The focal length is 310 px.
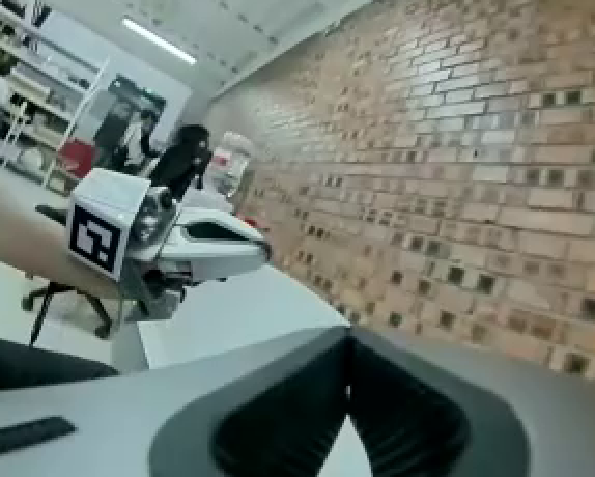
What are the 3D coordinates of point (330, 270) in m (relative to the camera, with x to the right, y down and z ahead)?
(0.128, 0.127, 1.231)

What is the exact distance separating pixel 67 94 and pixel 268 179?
3.876 metres

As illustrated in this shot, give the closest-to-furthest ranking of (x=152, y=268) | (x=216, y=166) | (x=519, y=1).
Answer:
(x=152, y=268) < (x=519, y=1) < (x=216, y=166)

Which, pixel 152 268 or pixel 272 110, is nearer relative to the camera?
pixel 152 268

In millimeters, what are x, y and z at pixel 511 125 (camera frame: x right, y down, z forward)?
(616, -309, 735)

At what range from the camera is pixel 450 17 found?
1.043 metres

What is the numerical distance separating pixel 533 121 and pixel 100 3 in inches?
232.77

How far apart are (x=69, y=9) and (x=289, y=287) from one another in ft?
20.010

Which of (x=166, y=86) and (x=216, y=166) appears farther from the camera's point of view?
(x=166, y=86)

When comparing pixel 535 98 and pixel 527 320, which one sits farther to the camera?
pixel 535 98

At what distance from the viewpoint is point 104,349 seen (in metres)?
1.366

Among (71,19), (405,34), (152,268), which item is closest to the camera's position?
(152,268)

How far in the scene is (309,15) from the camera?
266.8cm

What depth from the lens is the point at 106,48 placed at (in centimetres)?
426.9

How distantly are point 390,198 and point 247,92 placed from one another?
9.584 feet

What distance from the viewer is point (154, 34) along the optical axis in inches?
157.74

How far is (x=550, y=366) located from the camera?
53.6 centimetres

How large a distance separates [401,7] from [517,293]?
1.620m

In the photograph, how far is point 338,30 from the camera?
1961 mm

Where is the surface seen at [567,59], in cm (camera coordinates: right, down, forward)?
(77.0, -48.7, 60.1)

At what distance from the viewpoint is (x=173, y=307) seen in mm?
335

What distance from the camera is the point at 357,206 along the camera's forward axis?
121.4 cm

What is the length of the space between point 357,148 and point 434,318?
2.683 ft
